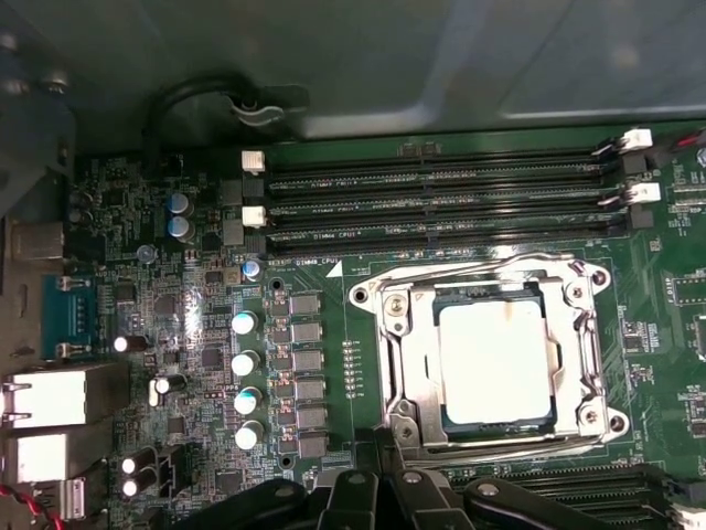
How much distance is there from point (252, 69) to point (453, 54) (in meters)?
0.061

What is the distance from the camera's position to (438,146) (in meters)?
0.175

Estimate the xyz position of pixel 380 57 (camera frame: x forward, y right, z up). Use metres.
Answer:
(0.131, 0.008, 0.064)

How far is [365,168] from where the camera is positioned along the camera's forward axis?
0.567 feet

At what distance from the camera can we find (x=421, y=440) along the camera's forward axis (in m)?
0.159

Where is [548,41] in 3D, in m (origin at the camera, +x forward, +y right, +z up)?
(0.124, 0.056, 0.066)

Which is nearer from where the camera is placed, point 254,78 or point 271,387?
point 254,78

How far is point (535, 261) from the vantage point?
16.9 centimetres

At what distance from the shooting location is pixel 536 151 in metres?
0.173

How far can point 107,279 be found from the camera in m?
0.168

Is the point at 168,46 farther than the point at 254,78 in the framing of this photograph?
No

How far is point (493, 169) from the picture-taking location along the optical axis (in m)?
0.174

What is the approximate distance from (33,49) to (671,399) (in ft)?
0.775

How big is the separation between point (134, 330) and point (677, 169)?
227mm

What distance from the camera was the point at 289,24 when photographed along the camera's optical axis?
11.4 centimetres

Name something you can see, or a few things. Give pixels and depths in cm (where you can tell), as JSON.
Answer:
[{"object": "cpu cover", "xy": [574, 331], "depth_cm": 16.3}, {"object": "green motherboard", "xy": [364, 298], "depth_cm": 16.8}, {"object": "thin wire lever", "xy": [473, 266]}]

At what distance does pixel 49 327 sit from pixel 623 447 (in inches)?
8.56

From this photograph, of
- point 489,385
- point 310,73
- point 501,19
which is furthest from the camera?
point 489,385
